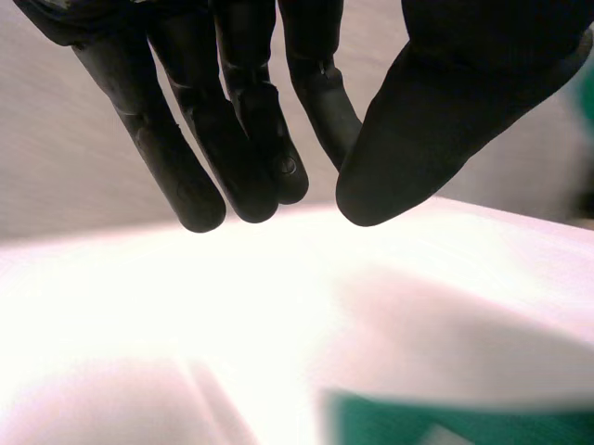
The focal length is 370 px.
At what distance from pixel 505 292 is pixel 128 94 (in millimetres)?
414

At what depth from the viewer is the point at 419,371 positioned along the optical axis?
0.257m

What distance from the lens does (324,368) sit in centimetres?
25.4

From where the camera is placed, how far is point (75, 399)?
21.7 centimetres

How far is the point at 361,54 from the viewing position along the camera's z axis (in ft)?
2.441

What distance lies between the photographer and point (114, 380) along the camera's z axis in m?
0.232

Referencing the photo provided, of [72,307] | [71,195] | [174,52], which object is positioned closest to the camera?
[174,52]

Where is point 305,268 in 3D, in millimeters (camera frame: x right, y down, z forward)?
(9, 50, 430)

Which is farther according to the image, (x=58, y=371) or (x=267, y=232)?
(x=267, y=232)

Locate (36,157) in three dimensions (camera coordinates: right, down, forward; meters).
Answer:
(-0.352, -0.093, 0.487)

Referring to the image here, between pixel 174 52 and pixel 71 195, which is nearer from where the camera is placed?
pixel 174 52

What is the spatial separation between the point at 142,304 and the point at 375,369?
0.692 ft

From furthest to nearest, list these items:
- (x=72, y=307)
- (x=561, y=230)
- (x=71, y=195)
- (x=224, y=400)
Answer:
(x=561, y=230), (x=71, y=195), (x=72, y=307), (x=224, y=400)

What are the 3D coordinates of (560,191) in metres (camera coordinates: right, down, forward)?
(0.785, -0.102, 1.081)

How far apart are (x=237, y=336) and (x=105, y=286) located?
0.166m

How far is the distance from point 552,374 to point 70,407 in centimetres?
32.2

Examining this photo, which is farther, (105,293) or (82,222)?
(82,222)

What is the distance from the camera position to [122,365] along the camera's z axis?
0.246 metres

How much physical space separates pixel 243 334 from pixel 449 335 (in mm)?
172

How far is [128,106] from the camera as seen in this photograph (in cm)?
11.1

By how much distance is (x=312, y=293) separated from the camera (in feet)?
1.199

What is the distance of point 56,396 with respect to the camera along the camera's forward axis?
0.218 meters

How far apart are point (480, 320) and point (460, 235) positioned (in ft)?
0.970
